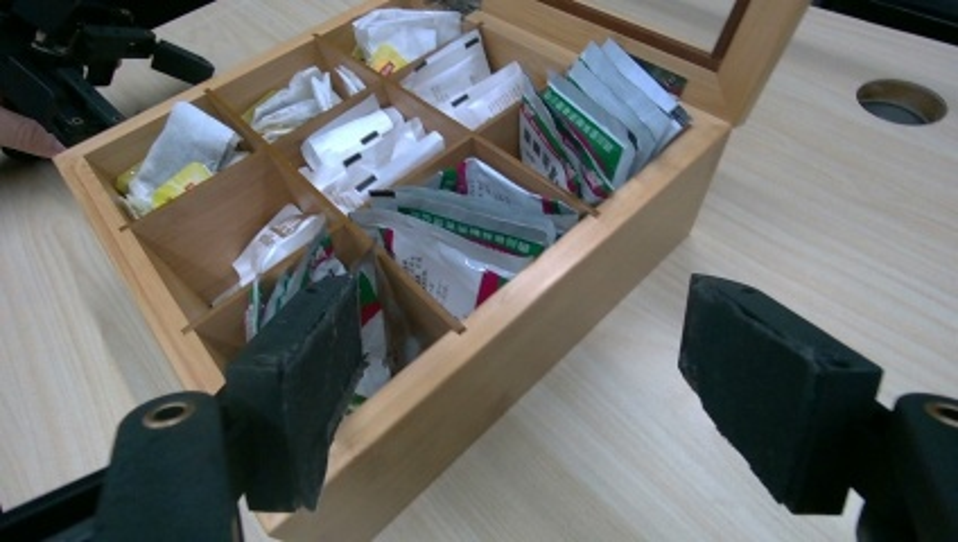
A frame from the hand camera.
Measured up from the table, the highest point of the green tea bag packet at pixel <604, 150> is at 8.4 centimeters.
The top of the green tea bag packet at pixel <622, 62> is 9.1 centimeters above the table.
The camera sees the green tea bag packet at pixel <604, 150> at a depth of 20.3 centimeters.
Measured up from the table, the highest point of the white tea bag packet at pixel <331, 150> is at 6.5 centimeters.
